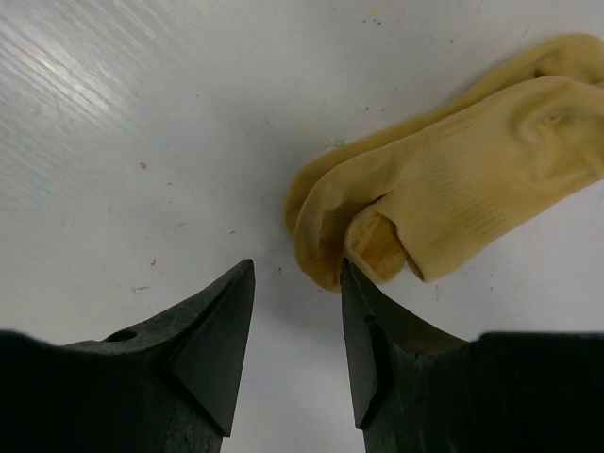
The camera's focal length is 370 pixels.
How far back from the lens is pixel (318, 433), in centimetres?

23.0 centimetres.

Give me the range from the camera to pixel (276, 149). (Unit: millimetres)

151 millimetres.

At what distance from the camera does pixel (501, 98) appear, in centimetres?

15.2 centimetres.

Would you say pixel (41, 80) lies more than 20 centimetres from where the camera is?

No.

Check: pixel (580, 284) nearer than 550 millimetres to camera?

Yes.

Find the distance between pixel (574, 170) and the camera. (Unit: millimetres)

173 millimetres.

